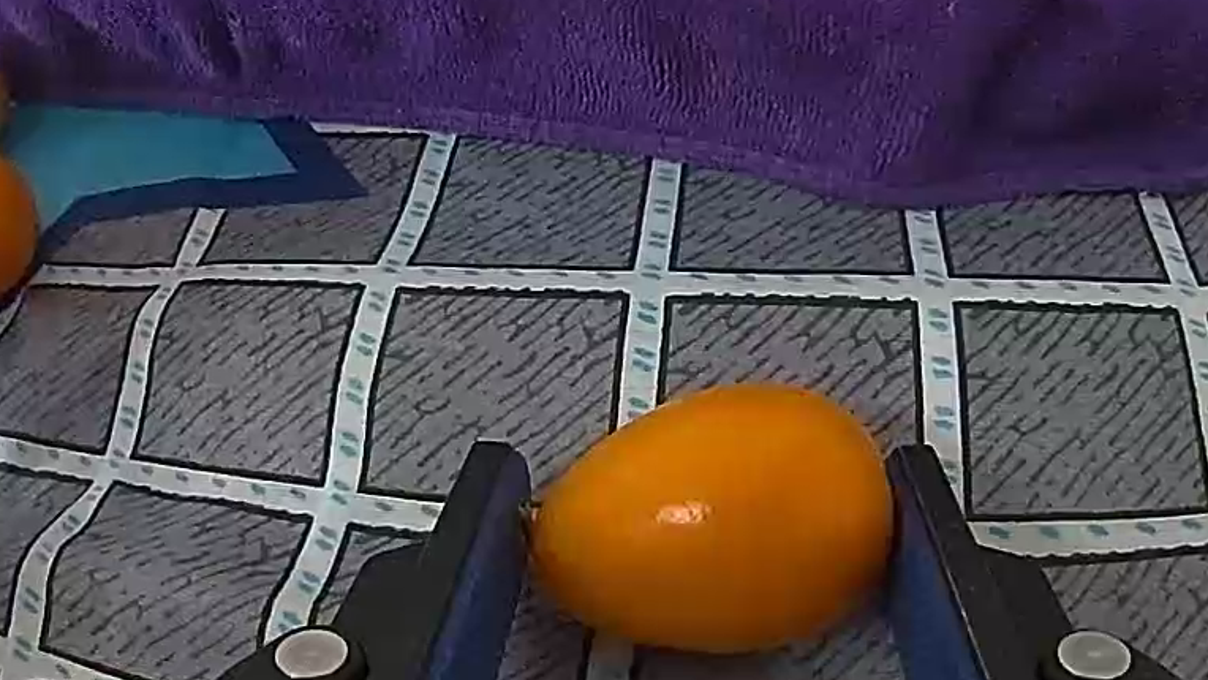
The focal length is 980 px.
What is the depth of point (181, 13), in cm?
16.7
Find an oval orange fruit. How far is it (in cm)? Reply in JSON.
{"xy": [712, 538], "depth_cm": 9.8}
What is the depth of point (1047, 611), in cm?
8.4
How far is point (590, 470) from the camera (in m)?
0.107
